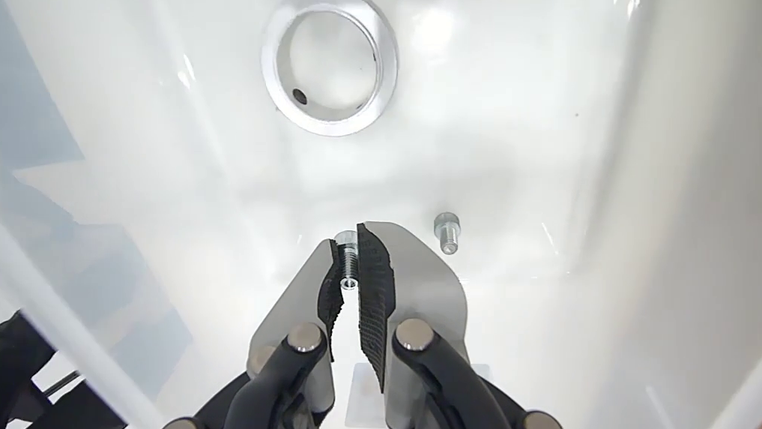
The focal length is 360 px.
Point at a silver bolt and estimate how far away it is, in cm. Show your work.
Pixel: (446, 224)
Edge pixels: (447, 212), (447, 254)
Span in pixels = 254 - 212 = 42 px
Real span ≈ 2.0 cm
Depth = focal length × real span / span in pixels = 360 × 2.0 / 42 = 17.1 cm
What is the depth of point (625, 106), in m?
0.14
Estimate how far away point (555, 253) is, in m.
0.18
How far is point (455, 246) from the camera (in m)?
0.17
